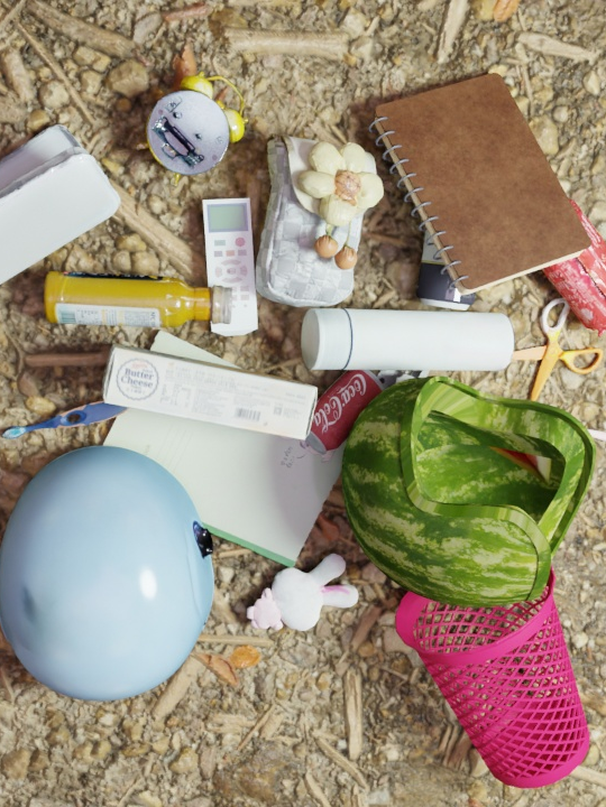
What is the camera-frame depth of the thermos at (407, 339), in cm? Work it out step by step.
Opposite edges: (300, 339), (514, 342)
Physical size across the view ≈ 23.2 cm
Size in pixels = √((514 − 300)² + (342 − 339)²) = 214 px
Focal length ≈ 1030 px
Distance = focal length × physical size ÷ size in pixels = 1030 × 23.2 ÷ 214 = 111.7 cm
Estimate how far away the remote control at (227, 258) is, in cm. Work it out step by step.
Opposite edges: (225, 198), (235, 336)
Physical size across the view ≈ 14.7 cm
Size in pixels = √((235 − 225)² + (336 − 198)²) = 138 px
Distance = focal length × physical size ÷ size in pixels = 1030 × 14.7 ÷ 138 = 109.7 cm
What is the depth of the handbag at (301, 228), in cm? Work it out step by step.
Opposite edges: (317, 141), (300, 307)
Physical size across the view ≈ 17.2 cm
Size in pixels = √((317 − 300)² + (307 − 141)²) = 167 px
Distance = focal length × physical size ÷ size in pixels = 1030 × 17.2 ÷ 167 = 106.1 cm
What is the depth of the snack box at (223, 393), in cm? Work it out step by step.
Opposite edges: (106, 374), (312, 412)
Physical size across the view ≈ 21.5 cm
Size in pixels = √((312 − 106)² + (412 − 374)²) = 209 px
Distance = focal length × physical size ÷ size in pixels = 1030 × 21.5 ÷ 209 = 106.0 cm
